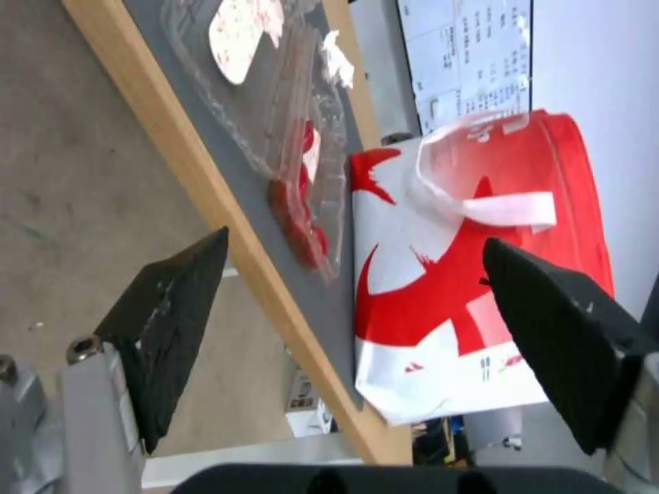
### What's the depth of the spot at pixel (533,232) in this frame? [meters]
Looks like 0.348 m.

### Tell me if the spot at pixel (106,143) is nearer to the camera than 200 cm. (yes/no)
yes

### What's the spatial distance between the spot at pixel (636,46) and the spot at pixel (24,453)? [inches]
Somewhere around 141.0 in.

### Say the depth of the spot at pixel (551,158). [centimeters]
34.8 cm, roughly.

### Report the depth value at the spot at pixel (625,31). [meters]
Roughly 2.465 m.

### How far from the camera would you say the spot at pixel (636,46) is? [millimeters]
It's 2477 mm away.

